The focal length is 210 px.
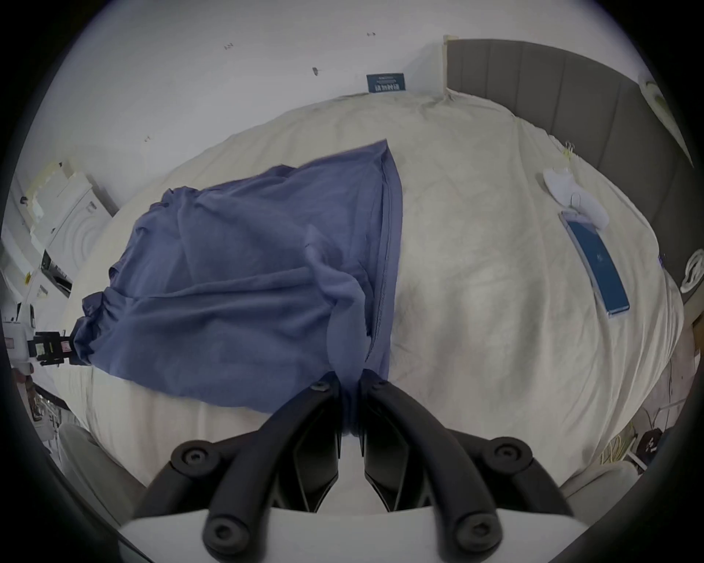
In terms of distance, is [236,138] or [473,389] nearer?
[473,389]

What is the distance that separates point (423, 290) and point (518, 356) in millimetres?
94

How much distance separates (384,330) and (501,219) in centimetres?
17.9

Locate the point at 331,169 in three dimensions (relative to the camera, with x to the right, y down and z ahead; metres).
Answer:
(-0.030, -0.157, 0.263)

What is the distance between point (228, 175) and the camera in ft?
1.15

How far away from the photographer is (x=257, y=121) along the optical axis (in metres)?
0.74

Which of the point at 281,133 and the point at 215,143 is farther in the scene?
the point at 215,143

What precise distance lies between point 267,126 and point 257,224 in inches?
25.51

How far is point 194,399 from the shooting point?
0.14 m

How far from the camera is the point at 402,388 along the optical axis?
0.413 ft

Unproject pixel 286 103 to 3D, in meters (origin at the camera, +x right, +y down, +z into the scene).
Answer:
(-0.308, -0.828, 0.700)

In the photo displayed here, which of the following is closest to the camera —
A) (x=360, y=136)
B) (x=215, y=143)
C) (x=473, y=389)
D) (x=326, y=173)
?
(x=473, y=389)

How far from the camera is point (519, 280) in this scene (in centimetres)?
14.7

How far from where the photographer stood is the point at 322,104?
645mm

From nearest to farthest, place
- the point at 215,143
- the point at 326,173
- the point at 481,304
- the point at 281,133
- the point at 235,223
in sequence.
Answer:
the point at 481,304 < the point at 235,223 < the point at 326,173 < the point at 281,133 < the point at 215,143

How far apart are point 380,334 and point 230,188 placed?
0.32m

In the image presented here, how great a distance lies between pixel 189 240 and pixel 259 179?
137mm

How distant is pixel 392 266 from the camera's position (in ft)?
0.56

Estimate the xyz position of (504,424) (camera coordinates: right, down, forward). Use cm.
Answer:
(10.4, 9.8, 9.5)

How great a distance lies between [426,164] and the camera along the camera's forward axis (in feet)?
0.83

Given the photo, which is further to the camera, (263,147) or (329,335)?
(263,147)

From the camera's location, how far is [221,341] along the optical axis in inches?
6.15

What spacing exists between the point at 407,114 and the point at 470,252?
1.462 ft
